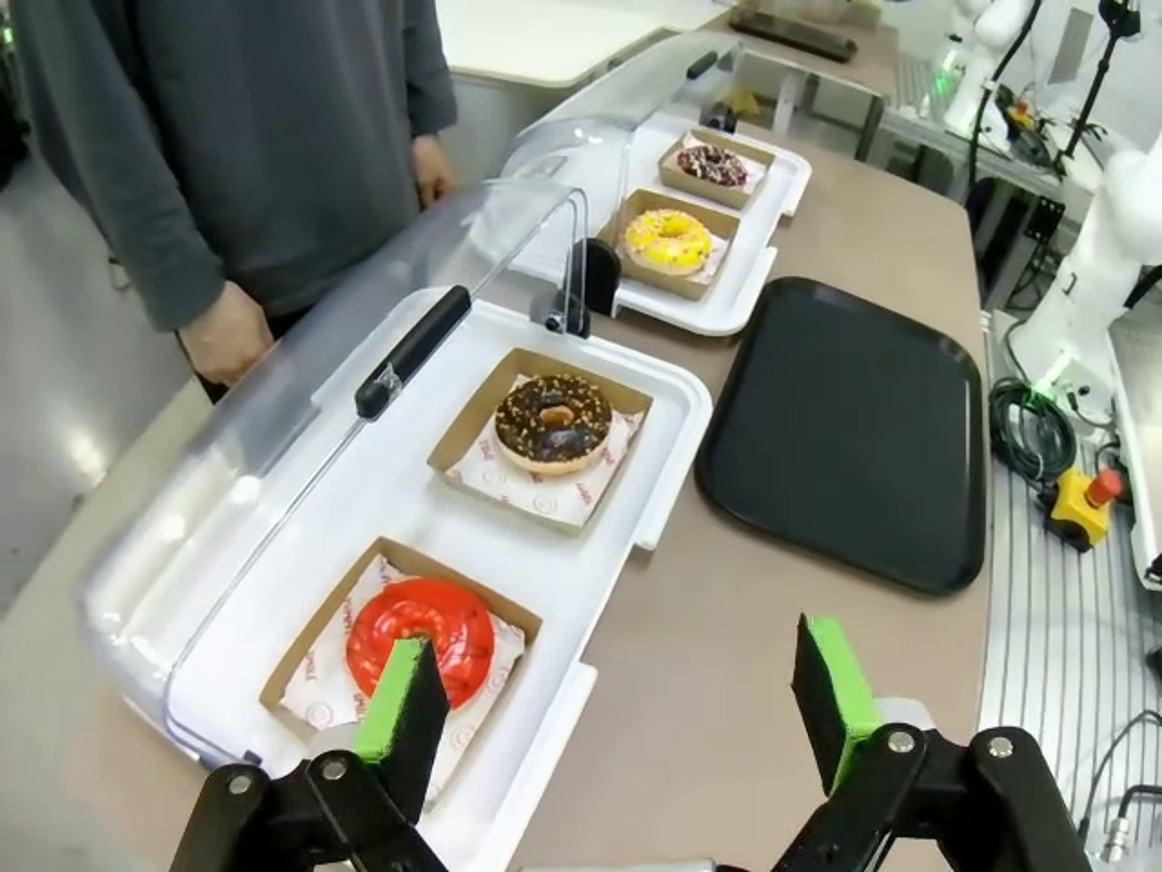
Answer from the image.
[request] To tow the black tray at pixel (x=845, y=444) further from the centre of the photo, which side of it should the rope be tied to, left or right?
[reply] Right.
[request] Ranked by vertical place in the image, with rank 1 nearest the top edge, which of the red donut at pixel (x=433, y=609) or the sprinkled chocolate donut at pixel (x=554, y=422) has the lower-numbered rank?
[reply] The sprinkled chocolate donut.
[request] If a scanner read the photo column by column starting from the left, which would it reach first: the yellow donut at pixel (x=667, y=240) or the red donut at pixel (x=433, y=609)?
[reply] The red donut.
[request] Looking at this photo directly, which side of the picture is the black tray at pixel (x=845, y=444) on, right or left?
[reply] Right.
